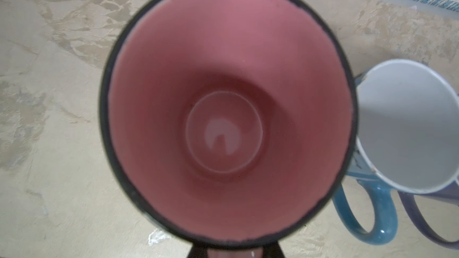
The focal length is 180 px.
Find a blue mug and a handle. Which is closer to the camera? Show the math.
Blue mug: pixel (428, 122), depth: about 13.5 cm
Handle: pixel (416, 218), depth: about 17.8 cm
Compare the depths: 13.5 < 17.8
Answer: blue mug
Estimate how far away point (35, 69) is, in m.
0.200
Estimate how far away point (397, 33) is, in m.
0.254
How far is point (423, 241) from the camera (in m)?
0.207
